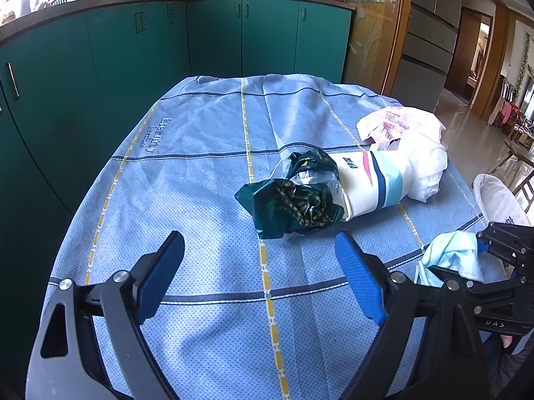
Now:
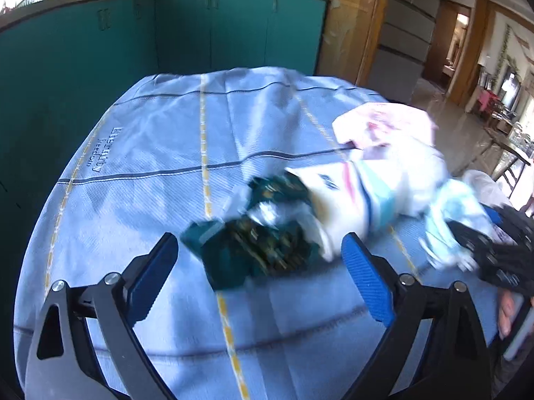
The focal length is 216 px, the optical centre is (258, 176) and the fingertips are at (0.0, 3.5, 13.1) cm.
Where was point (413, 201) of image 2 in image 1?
[420, 186]
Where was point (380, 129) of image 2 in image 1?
[396, 129]
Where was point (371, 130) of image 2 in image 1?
[388, 129]
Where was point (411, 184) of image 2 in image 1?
[419, 171]
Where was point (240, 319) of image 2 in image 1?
[277, 267]
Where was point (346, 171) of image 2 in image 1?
[365, 157]
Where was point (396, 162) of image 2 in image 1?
[406, 152]
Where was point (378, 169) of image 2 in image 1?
[391, 157]
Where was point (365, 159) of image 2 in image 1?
[381, 149]
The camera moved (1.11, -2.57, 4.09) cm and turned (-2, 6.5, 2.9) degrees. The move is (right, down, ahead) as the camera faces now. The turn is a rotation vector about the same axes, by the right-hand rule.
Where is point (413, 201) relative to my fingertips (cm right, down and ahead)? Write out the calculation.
Same point in image 1: (420, 186)
Lens distortion: too large to triangulate
Estimated depth: about 15.2 cm
Right of the camera: about 13.4 cm
Down from the camera: about 2.2 cm
From the fingertips = (right, down, depth) - fingertips = (13.4, 2.2, 15.2) - (0.0, 3.5, 13.1) = (13.4, -1.3, 2.1) cm
Between the fingers? no
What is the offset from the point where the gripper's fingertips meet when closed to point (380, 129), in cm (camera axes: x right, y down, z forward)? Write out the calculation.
Same point in image 1: (396, 129)
Lens distortion: too large to triangulate
Estimated depth: about 22.4 cm
Right of the camera: about 14.6 cm
Down from the camera: about -5.6 cm
From the fingertips = (right, down, depth) - fingertips = (14.6, -5.6, 22.4) - (0.0, 3.5, 13.1) = (14.6, -9.1, 9.3) cm
Between the fingers? no
